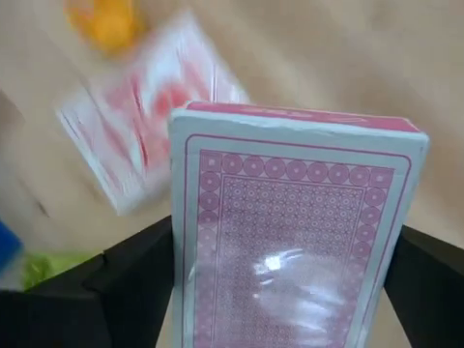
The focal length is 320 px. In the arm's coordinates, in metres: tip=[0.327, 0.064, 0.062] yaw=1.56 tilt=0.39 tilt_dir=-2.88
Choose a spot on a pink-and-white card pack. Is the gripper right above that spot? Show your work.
Pink-and-white card pack: at (297, 242)
Going straight down, the gripper lands at: (278, 228)
Error right in the picture ≈ 0.005 m
Error up in the picture ≈ 0.000 m
Picture right, in the arm's axes = (cos(yaw), sin(yaw)) = (cos(1.56), sin(1.56)) = (0.011, 1.000)
Picture up, in the arm's axes = (-sin(yaw), cos(yaw)) = (-1.000, 0.011)
Move = error right × picture right + error up × picture up = 0.005 × (0.011, 1.000) + 0.000 × (-1.000, 0.011) = (0.000, 0.005) m
Goal = tip + move = (0.327, 0.064) + (0.000, 0.005) = (0.327, 0.069) m
Length of the move = √(0.000² + 0.005²) = 0.005 m
Lined up (within 0.02 m)? 0.005 < 0.02, so yes
